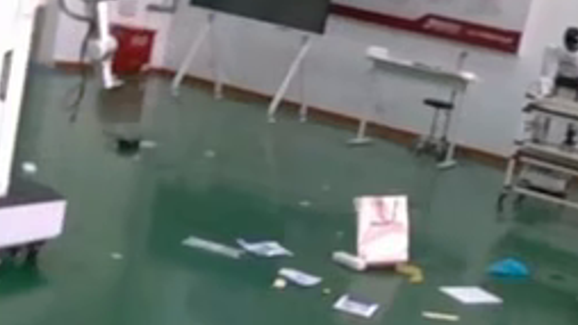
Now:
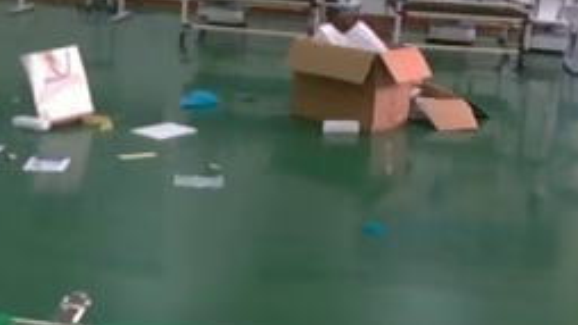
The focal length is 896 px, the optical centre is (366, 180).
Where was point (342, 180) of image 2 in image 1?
out of view
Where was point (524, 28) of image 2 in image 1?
out of view
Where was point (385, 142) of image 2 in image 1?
out of view
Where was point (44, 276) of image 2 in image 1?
out of view
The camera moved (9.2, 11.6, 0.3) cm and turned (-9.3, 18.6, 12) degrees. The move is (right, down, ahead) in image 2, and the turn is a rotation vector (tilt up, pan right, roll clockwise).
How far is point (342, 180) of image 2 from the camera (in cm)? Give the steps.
In image 1: out of view, so can't triangulate
Depth by eye ≈ 388.6 cm
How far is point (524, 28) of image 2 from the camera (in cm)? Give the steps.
In image 1: out of view, so can't triangulate
Depth by eye ≈ 677.1 cm
